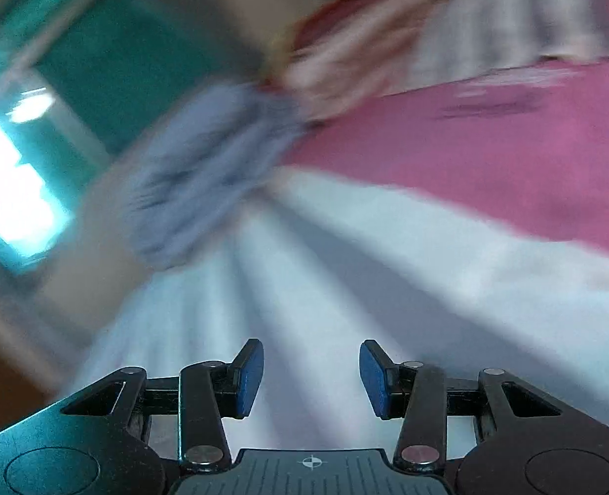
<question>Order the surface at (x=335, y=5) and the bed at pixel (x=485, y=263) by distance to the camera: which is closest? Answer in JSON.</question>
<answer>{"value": "bed at pixel (x=485, y=263)"}</answer>
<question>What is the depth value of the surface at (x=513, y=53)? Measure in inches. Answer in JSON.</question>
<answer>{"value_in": 16.0}</answer>
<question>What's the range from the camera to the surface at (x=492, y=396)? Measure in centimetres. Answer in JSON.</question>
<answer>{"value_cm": 7.2}</answer>
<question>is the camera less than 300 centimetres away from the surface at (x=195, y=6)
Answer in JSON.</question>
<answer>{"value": true}</answer>
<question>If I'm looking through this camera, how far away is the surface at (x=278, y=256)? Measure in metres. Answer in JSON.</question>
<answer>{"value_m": 0.468}</answer>
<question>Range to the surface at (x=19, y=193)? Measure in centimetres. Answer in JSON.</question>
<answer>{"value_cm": 149.3}</answer>
